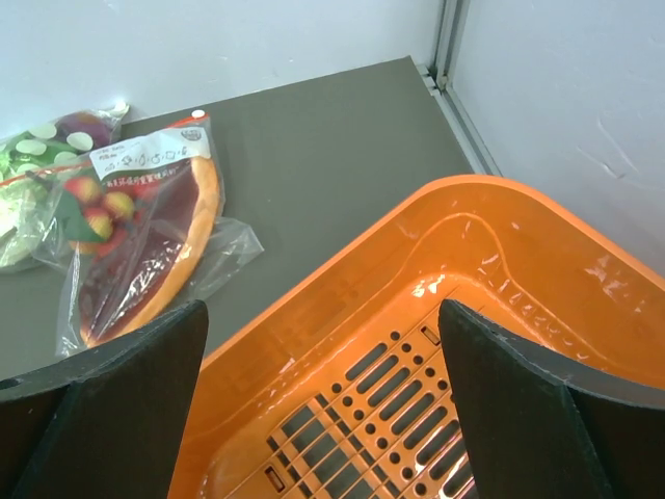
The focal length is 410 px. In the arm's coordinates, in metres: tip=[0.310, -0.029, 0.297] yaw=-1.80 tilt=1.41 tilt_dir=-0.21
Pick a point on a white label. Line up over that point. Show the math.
White label: at (167, 146)
Where the gripper would land: (351, 418)
Error right in the picture ≈ -0.202 m
Error up in the picture ≈ 0.286 m
Picture right, in the arm's axes = (cos(yaw), sin(yaw)) = (cos(-1.80), sin(-1.80)) = (-0.227, -0.974)
Picture up, in the arm's axes = (-sin(yaw), cos(yaw)) = (0.974, -0.227)
Move = error right × picture right + error up × picture up = -0.202 × (-0.227, -0.974) + 0.286 × (0.974, -0.227) = (0.324, 0.132) m
Goal = tip + move = (0.310, -0.029) + (0.324, 0.132) = (0.634, 0.103) m
Distance to move = √(0.324² + 0.132²) = 0.350 m
Already lined up (within 0.02 m)? 0.350 ≥ 0.02, so no
